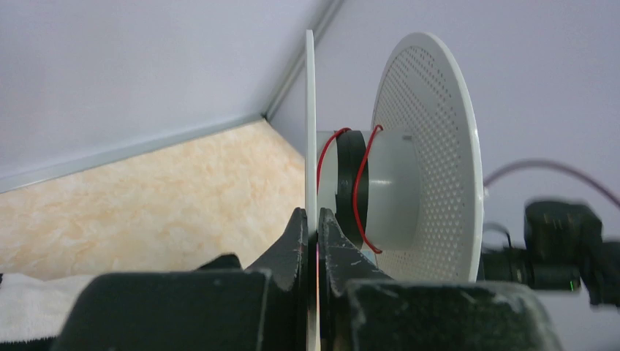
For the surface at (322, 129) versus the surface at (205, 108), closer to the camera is the surface at (205, 108).
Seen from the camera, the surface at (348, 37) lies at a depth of 77.8 centimetres.
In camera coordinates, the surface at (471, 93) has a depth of 69.6 centimetres.
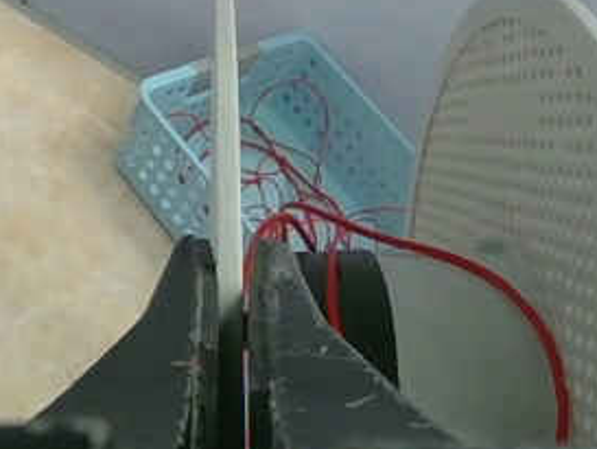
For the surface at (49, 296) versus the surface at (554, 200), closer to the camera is the surface at (554, 200).
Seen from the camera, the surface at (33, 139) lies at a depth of 72.3 centimetres.
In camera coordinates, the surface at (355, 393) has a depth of 8.7 centimetres.
